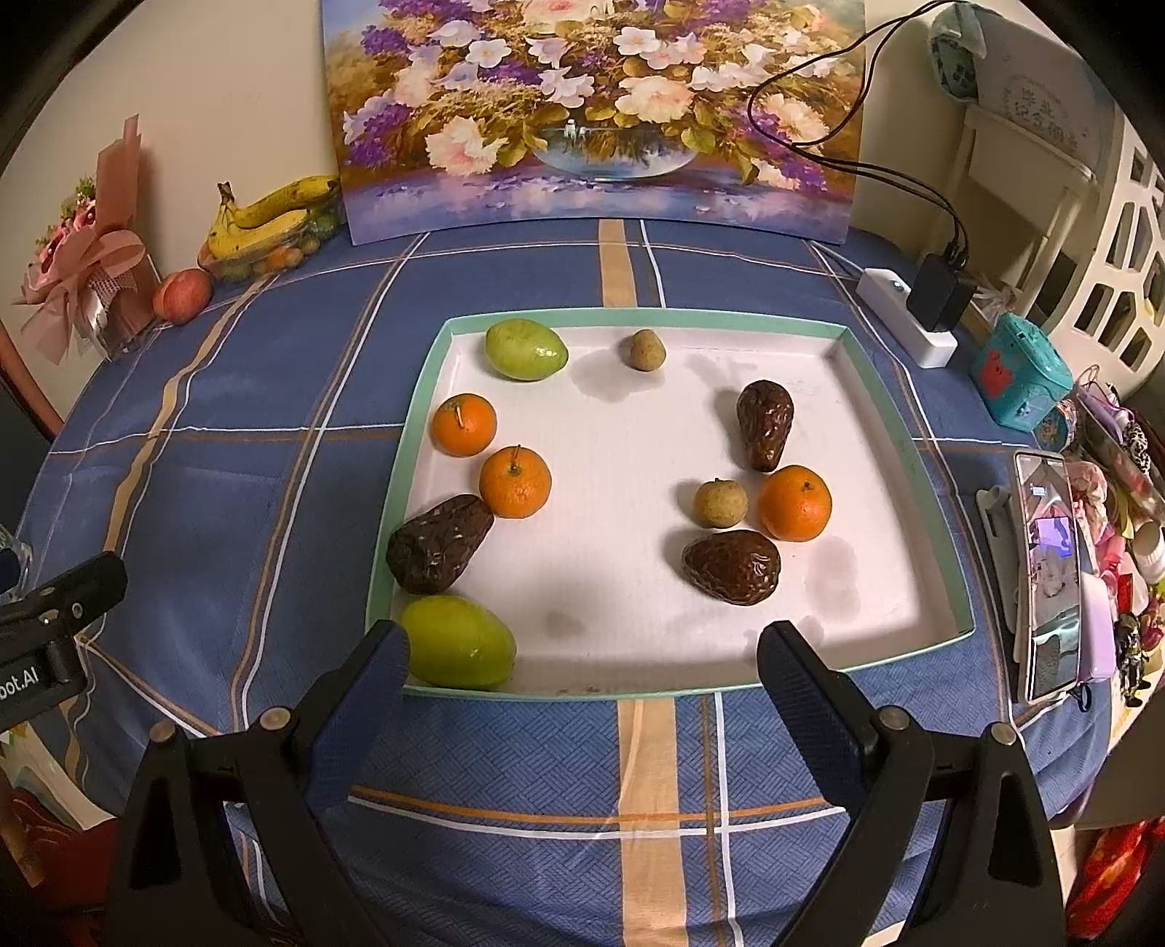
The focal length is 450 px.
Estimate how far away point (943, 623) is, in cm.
17.9
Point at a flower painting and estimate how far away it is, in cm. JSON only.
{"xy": [560, 119], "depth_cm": 32.9}
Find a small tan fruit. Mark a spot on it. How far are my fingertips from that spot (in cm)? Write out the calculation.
Where the fingertips would meet: at (584, 623), depth ≈ 12.9 cm
Small tan fruit: at (721, 501), depth ≈ 20.6 cm
Forward = object depth - fingertip depth = 20.6 - 12.9 = 7.7 cm
Right of the fingertips ≈ 6.6 cm
Down from the fingertips ≈ -3.6 cm
Total distance = sqrt(forward^2 + right^2 + down^2) = sqrt(7.7^2 + 6.6^2 + (-3.6)^2) = 10.8 cm
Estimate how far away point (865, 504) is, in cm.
22.6
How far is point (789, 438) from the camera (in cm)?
25.2
